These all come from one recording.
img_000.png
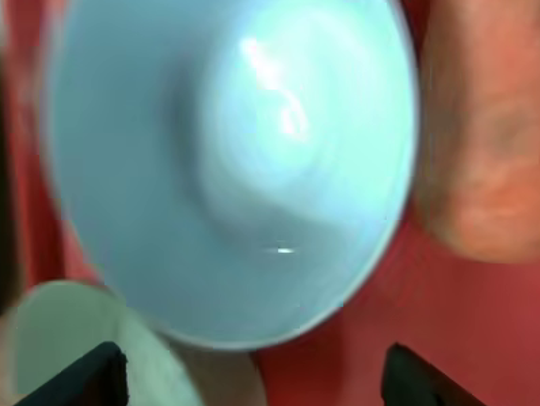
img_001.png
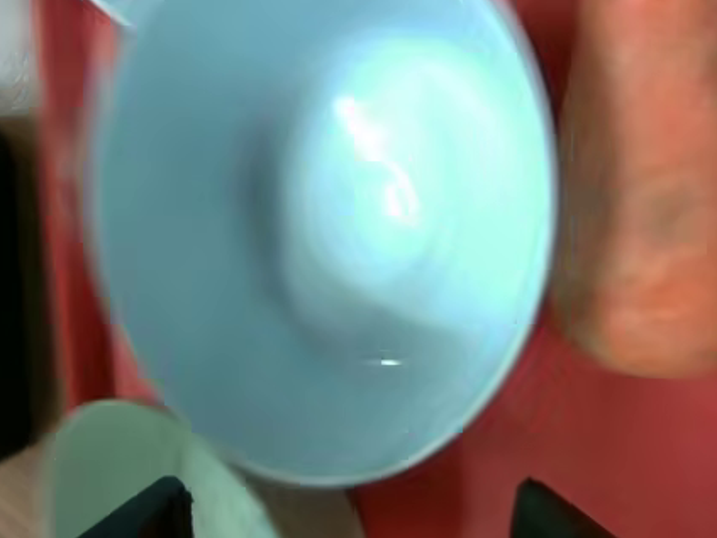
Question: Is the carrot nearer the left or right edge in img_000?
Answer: Right.

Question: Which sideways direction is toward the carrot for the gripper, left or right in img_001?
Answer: Right.

